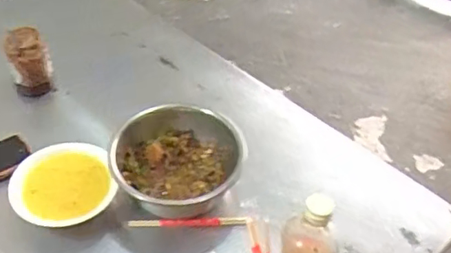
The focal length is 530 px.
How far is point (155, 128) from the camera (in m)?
0.832
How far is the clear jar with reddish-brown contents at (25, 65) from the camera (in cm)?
109.7
